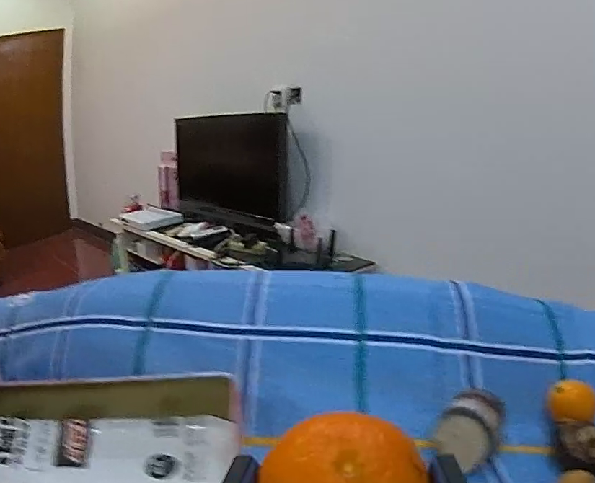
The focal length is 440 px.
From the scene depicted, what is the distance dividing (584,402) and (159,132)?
272.0cm

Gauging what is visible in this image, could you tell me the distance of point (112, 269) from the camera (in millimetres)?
2727

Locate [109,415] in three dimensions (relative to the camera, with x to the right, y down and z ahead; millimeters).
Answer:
(-122, 102, 246)

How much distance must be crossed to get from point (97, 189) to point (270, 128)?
2.359m

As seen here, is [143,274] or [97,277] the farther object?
[97,277]

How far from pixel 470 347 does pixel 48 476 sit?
0.298 meters

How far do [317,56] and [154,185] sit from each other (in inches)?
58.30

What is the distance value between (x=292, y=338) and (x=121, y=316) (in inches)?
5.30

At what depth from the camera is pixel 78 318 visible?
0.323 m

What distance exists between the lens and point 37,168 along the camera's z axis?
12.103ft

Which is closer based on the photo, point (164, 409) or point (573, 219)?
point (164, 409)

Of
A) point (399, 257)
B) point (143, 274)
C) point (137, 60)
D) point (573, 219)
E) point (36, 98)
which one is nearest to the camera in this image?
point (143, 274)

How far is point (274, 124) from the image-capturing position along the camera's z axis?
170.5 centimetres

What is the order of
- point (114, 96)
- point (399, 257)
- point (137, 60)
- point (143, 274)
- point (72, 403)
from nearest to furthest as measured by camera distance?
1. point (72, 403)
2. point (143, 274)
3. point (399, 257)
4. point (137, 60)
5. point (114, 96)

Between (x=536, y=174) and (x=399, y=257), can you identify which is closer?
(x=536, y=174)

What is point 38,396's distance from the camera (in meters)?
0.234

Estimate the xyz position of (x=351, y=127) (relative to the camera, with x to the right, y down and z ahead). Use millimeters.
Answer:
(191, -436, 1620)

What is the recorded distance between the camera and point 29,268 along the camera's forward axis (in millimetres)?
3078

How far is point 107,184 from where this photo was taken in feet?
10.821

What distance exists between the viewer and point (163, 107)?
2.535 meters

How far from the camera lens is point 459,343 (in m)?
0.296

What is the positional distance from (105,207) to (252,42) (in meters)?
2.082

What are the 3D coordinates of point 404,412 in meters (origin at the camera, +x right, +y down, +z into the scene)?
(0.069, 0.109, 0.264)
